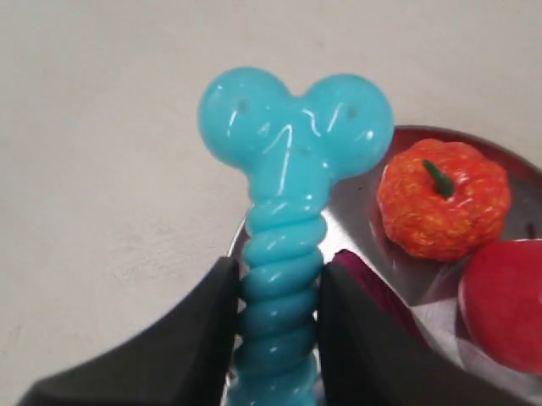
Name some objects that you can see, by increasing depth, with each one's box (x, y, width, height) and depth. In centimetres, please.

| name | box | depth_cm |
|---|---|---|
| red toy fruit | [459, 239, 83, 136] | 22.7 |
| red toy fruit | [377, 139, 135, 122] | 25.8 |
| metal bowl | [230, 126, 312, 275] | 30.9 |

